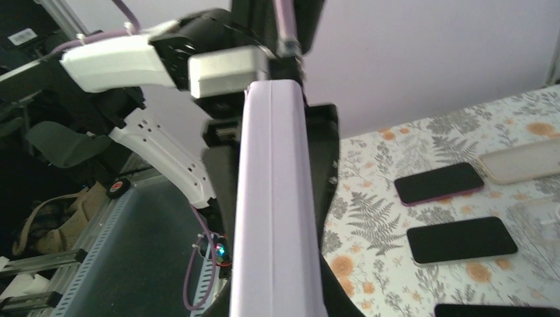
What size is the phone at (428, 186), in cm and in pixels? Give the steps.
Actual span ≈ 14.8 cm
Endpoints: (398, 194), (477, 174)
Apparent span = √((477 - 398)² + (194 - 174)²) = 81 px
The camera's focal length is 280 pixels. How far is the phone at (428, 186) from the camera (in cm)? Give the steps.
Distance from the camera = focal length × actual span / apparent span = 280 × 14.8 / 81 = 51.2 cm
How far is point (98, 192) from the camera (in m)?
1.242
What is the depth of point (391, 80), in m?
0.697
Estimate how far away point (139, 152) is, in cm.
44.7
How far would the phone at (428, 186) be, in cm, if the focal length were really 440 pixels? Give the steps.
Distance from the camera = focal length × actual span / apparent span = 440 × 14.8 / 81 = 80.4 cm
